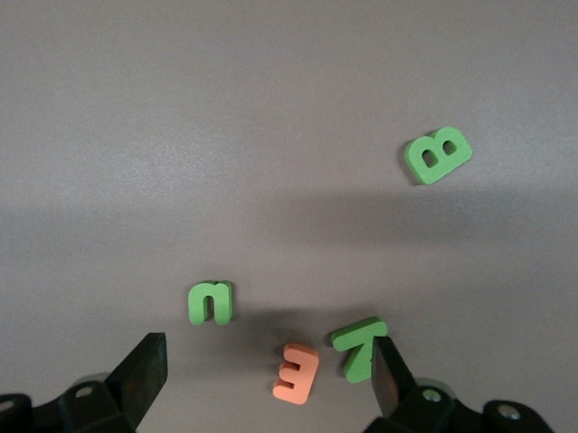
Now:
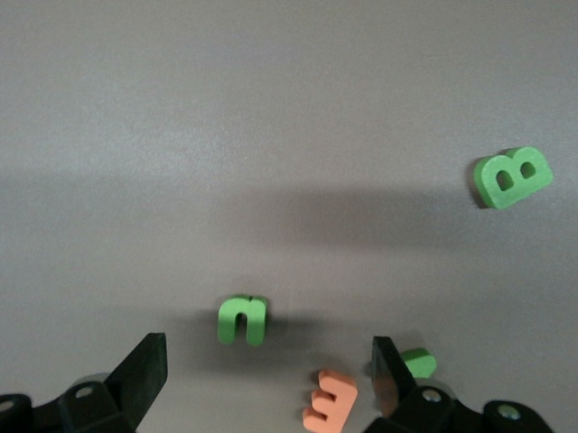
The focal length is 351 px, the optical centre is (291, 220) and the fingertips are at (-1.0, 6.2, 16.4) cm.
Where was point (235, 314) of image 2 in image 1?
[203, 297]
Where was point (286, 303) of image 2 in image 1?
[250, 287]
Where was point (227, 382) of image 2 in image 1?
[201, 360]
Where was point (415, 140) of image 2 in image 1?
[350, 129]
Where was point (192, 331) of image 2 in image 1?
[167, 317]
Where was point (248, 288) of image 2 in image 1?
[215, 275]
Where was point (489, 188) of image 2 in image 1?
[416, 166]
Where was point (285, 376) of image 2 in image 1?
[253, 351]
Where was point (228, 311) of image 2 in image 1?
[197, 295]
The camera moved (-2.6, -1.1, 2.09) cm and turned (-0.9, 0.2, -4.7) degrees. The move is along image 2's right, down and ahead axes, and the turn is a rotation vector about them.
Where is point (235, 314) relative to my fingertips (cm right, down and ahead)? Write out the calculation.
Same point in image 1: (203, 297)
Lens distortion: small
With the camera's turn undone = (203, 297) rotated by (0.9, -0.2, 4.7) degrees = (196, 284)
Parallax in x = 196 - 235 = -39 px
Pixels from centre = 196 - 291 = -95 px
Depth = (focal length · move right - pixels from centre · move ahead) / parallax = (351 · (-2.6) - (-95) · 2.09) / (-39) = (-912.6 - (-198.55)) / (-39) = -714.05 / (-39) = 18.3 cm
Right of the camera = (x - centre x) · depth / focal length = (235 - 291) · 18.3 / 351 = -2.9 cm
Down from the camera = (y - centre y) · depth / focal length = (314 - 220) · 18.3 / 351 = 4.9 cm
Offset = (right, down, depth) - fingertips = (-2.9, 4.9, 18.3) - (-1.0, 6.2, 16.4) = (-1.9, -1.3, 1.9) cm
If I closed now, would that point be between the fingertips? no
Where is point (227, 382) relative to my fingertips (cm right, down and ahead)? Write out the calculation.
Same point in image 1: (201, 360)
Lens distortion: small
With the camera's turn undone = (201, 360) rotated by (0.9, -0.2, 4.7) degrees = (189, 346)
Parallax in x = 189 - 227 = -38 px
Pixels from centre = 189 - 291 = -102 px
Depth = (focal length · move right - pixels from centre · move ahead) / parallax = (351 · (-2.6) - (-102) · 2.09) / (-38) = (-912.6 - (-213.18)) / (-38) = -699.42 / (-38) = 18.4 cm
Right of the camera = (x - centre x) · depth / focal length = (227 - 291) · 18.4 / 351 = -3.4 cm
Down from the camera = (y - centre y) · depth / focal length = (382 - 220) · 18.4 / 351 = 8.5 cm
Offset = (right, down, depth) - fingertips = (-3.4, 8.5, 18.4) - (-1.0, 6.2, 16.4) = (-2.4, 2.3, 2.0) cm
If I closed now, would that point be between the fingertips? no
